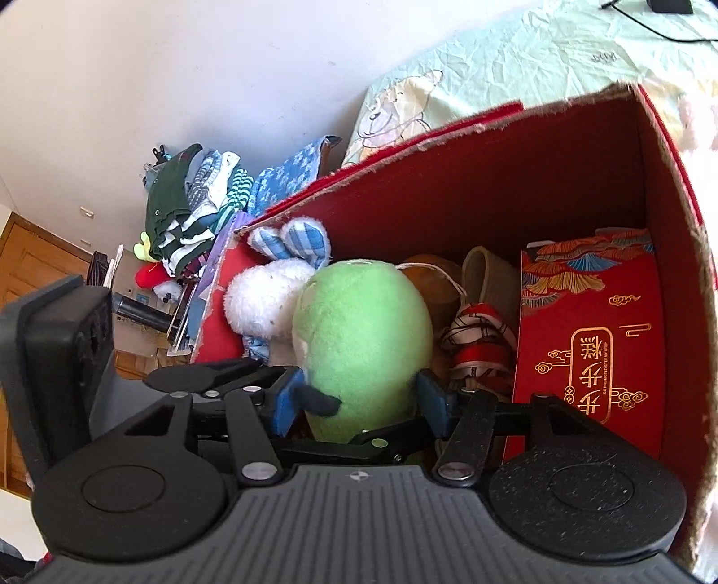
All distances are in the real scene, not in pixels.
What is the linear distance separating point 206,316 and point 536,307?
0.233m

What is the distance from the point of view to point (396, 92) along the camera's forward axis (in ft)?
1.463

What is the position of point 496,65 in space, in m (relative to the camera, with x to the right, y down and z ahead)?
(0.170, -0.282, 0.323)

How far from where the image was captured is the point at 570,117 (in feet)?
0.326

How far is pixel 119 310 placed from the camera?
0.780m

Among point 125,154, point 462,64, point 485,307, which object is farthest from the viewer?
point 125,154

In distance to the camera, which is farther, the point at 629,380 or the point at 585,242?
the point at 585,242

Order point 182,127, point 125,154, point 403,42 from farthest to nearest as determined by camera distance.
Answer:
point 125,154 → point 182,127 → point 403,42

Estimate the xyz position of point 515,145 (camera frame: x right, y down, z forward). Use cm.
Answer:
(6.7, -6.3, 12.4)

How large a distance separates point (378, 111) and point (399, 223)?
35.4 centimetres

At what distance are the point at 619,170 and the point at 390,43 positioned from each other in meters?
0.503

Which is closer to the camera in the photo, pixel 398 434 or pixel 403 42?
pixel 398 434

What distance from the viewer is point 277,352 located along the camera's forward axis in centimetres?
21.8

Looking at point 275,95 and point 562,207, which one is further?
point 275,95

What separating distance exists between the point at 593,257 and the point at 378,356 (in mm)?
126

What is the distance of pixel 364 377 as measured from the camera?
12.7 cm

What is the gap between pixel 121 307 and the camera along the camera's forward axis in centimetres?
78.2

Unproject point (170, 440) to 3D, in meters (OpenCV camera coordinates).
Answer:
(-0.042, 0.033, 0.060)

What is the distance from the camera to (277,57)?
50.6 cm

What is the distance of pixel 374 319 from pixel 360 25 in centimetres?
53.8

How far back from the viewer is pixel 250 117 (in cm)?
66.1

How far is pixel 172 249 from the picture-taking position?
0.670m

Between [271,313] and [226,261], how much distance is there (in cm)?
8.7
